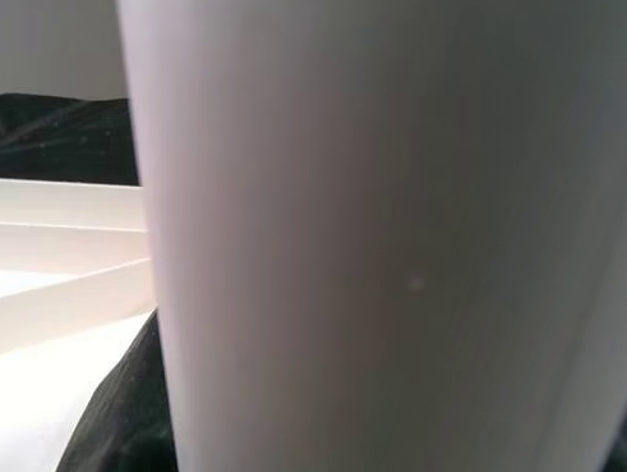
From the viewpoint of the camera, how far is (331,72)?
0.045 meters

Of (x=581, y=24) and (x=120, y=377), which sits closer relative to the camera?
(x=581, y=24)

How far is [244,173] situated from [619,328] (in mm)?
43

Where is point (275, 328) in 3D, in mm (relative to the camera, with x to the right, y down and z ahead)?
(-4, 10, 55)

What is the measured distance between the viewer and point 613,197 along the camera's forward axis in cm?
5.0

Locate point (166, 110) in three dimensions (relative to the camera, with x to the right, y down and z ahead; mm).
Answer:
(-16, -14, 55)

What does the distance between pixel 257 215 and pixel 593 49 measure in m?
0.033

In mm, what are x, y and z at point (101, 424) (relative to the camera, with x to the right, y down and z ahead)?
(-27, 23, 63)

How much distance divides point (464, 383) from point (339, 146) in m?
0.028

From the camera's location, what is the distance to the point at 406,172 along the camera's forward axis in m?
0.047

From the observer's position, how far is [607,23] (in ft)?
0.144

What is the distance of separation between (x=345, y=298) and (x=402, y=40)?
0.025 m

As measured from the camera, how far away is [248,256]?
0.175 ft

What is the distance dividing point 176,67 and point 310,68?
1.5 centimetres

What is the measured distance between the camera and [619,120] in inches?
1.87

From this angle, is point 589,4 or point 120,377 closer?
point 589,4

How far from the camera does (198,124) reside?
52 millimetres

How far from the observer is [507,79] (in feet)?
0.146

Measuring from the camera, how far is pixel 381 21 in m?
0.043

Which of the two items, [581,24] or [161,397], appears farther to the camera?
[161,397]
